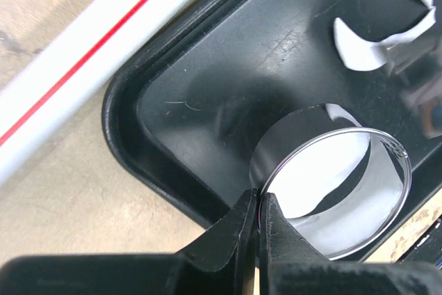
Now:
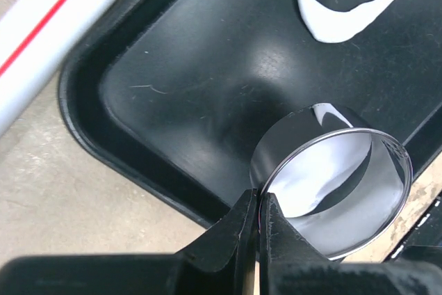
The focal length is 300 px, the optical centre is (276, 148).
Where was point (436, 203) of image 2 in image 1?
[437, 225]
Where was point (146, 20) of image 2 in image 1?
[189, 40]
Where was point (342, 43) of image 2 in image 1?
[370, 72]
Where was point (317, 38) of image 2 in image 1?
[346, 65]
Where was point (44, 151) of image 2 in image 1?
[76, 160]
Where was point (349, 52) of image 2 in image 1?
[375, 80]
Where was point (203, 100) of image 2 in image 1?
[233, 119]
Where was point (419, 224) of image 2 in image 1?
[418, 244]
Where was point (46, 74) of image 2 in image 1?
[94, 92]
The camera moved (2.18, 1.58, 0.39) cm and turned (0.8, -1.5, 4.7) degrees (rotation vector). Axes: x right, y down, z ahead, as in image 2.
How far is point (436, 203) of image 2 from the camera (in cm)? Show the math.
In image 1: (437, 225)
Lens distortion: small
With the camera's turn undone = (437, 225) rotated by (-0.8, 1.5, -4.7) degrees = (454, 217)
Parallax in x = 454 − 436 = 18 px
Pixels from centre = 454 − 276 = 178 px
Depth = (focal length × move right − pixels from centre × move ahead) / parallax = (300 × 2.18 − 178 × 0.39) / 18 = (654 − 69.42) / 18 = 584.58 / 18 = 32.5 cm
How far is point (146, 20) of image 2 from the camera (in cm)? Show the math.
In image 1: (189, 40)
Lens distortion: small
With the camera's turn undone = (189, 40) rotated by (-0.8, 1.5, -4.7) degrees = (190, 53)
Parallax in x = 190 − 146 = 44 px
Pixels from centre = 190 − 276 = -86 px
Depth = (focal length × move right − pixels from centre × move ahead) / parallax = (300 × 2.18 − (-86) × 0.39) / 44 = (654 − (-33.54)) / 44 = 687.54 / 44 = 15.6 cm
